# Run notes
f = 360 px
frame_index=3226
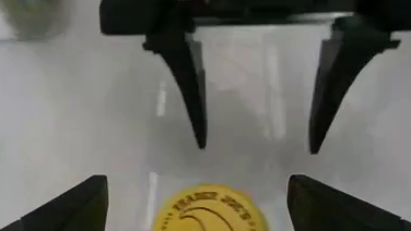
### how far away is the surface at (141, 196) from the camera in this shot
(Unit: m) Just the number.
0.253

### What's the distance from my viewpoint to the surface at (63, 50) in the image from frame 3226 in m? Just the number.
0.331

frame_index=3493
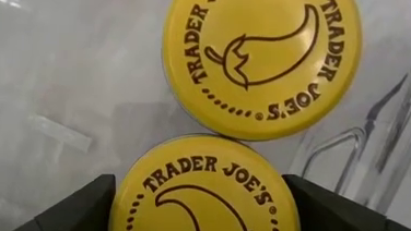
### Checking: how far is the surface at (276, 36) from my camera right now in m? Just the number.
0.087

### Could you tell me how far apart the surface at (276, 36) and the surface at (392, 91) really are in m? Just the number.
0.145

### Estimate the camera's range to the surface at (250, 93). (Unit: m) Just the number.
0.088

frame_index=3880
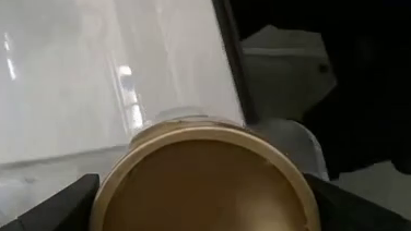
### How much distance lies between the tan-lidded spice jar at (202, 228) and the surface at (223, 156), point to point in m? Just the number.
0.020

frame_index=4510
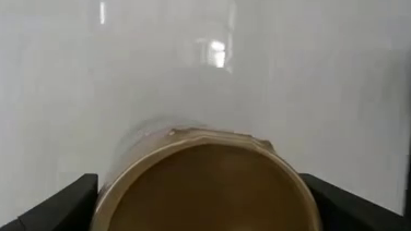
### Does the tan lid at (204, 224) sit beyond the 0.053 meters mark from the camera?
Yep.

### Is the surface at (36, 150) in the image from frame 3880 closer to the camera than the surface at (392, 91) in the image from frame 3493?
Nope.

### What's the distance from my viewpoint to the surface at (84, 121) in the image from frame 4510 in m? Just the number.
0.266

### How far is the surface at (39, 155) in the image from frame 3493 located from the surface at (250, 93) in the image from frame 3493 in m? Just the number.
0.162

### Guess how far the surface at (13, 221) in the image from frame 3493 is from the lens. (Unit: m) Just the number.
0.206

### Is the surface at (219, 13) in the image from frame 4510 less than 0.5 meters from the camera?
Yep.

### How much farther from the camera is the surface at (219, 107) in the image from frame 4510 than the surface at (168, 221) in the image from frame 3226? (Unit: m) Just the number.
0.138

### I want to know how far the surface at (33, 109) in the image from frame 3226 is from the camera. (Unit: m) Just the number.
0.295

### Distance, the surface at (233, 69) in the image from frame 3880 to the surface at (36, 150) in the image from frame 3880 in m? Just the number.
0.215

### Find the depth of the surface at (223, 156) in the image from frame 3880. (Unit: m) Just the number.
0.092

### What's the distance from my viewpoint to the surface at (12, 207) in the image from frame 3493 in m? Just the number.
0.205

